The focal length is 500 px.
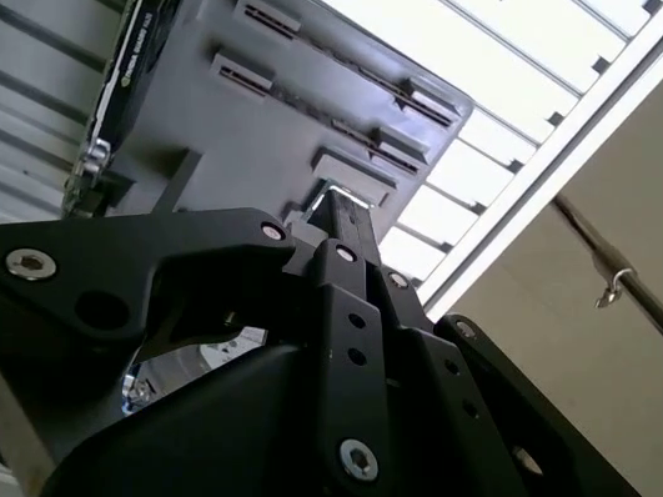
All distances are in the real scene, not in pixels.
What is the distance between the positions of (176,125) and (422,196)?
17.6 cm

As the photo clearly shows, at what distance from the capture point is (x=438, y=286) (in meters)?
0.40

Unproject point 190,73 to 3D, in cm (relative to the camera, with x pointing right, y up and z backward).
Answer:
(-8.6, 10.7, -29.6)

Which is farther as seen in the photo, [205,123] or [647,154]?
[647,154]

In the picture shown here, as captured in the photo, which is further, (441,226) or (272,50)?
(441,226)

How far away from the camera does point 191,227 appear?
9.6 cm

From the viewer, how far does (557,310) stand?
4.881 ft

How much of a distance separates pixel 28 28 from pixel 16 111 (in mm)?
57

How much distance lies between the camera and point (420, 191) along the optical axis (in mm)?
355

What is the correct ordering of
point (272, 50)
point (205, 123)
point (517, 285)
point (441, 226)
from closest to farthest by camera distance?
1. point (272, 50)
2. point (205, 123)
3. point (441, 226)
4. point (517, 285)

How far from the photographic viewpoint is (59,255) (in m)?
0.07

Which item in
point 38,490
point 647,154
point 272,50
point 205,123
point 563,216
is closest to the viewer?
point 38,490

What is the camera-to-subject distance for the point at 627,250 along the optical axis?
1.37 meters

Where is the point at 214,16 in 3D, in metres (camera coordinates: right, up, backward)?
(-0.068, 0.134, -0.279)

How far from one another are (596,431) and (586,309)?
0.62m

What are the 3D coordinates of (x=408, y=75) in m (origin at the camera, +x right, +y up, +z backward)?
(0.048, 0.107, -0.304)

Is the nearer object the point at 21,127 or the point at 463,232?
the point at 21,127

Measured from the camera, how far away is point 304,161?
331 millimetres

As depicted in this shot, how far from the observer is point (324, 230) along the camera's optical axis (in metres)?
0.14

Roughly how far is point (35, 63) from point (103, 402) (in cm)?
30.7

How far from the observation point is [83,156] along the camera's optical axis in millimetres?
250

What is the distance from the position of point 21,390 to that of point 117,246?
2.6cm

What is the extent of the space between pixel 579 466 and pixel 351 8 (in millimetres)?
269
